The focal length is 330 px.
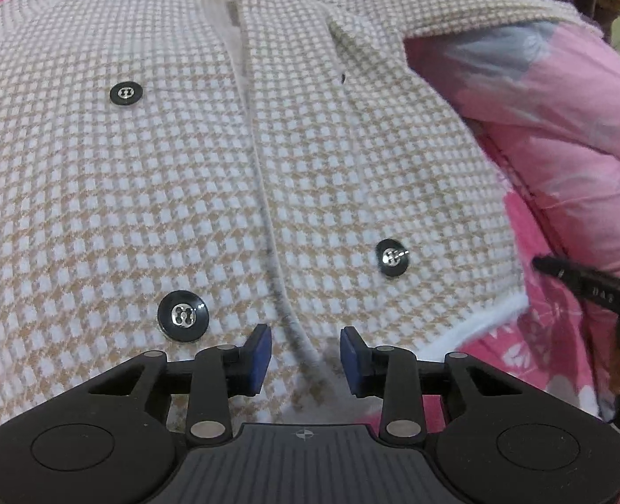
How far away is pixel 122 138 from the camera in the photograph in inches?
7.59

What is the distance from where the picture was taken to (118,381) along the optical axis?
7.4 centimetres

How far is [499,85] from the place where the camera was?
0.35m

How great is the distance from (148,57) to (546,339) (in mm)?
509

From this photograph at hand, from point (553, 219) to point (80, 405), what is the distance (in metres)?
0.51

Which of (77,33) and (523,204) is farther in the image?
(523,204)

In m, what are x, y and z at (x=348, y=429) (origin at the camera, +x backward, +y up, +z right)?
(-0.062, -0.038, 0.008)

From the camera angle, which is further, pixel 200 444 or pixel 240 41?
pixel 240 41

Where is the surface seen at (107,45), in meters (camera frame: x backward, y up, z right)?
(-0.224, 0.199, -0.194)

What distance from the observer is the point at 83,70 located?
0.20 meters

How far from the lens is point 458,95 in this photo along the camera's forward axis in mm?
405

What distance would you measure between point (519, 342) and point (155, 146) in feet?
1.18

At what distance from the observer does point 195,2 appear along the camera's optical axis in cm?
30.4

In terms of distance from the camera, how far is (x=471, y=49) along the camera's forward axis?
1.139 feet

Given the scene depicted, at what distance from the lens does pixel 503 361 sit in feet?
0.81

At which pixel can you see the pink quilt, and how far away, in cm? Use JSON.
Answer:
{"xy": [570, 134], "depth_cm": 32.1}

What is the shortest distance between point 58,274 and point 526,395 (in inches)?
8.19

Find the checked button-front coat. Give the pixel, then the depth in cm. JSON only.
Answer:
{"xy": [137, 178], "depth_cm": 18.5}

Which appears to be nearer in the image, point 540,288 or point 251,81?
point 251,81
